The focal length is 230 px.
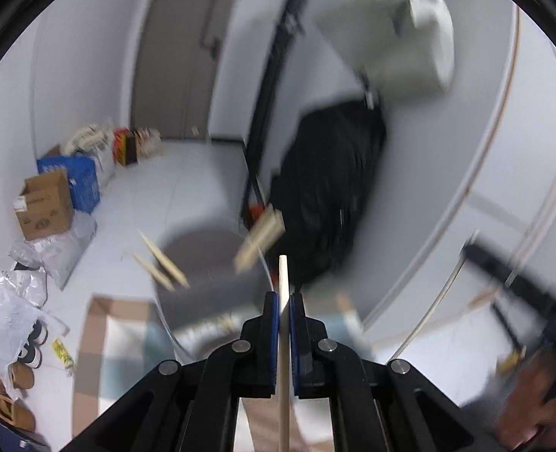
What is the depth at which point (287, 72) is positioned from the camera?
3.554ft

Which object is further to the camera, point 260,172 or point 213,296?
point 260,172

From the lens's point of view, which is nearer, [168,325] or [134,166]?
[168,325]

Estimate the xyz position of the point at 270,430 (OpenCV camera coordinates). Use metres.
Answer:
(-0.010, 0.235, 0.194)

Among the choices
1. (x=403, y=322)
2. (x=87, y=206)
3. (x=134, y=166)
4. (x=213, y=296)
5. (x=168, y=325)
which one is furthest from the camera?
(x=134, y=166)

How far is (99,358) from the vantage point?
201mm

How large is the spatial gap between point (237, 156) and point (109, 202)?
1238 millimetres

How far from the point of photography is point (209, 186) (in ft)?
4.894

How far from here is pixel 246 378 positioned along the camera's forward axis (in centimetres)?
6.5

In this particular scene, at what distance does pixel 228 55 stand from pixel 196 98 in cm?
52.7

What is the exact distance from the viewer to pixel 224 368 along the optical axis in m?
0.064

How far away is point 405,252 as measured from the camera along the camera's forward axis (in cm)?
38.1

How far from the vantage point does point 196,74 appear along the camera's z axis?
1.808 m

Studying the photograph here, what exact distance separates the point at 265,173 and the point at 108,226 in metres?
0.925

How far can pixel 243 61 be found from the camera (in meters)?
1.822

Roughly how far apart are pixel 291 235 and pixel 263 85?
1920mm

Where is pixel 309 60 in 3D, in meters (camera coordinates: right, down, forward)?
(0.132, -0.713, 0.816)

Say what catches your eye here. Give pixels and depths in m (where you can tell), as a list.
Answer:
- grey utensil holder (206, 284): 0.200 m
- pale wooden chopstick (283, 326): 0.104 m
- cardboard box (45, 204)
- blue box (83, 181)
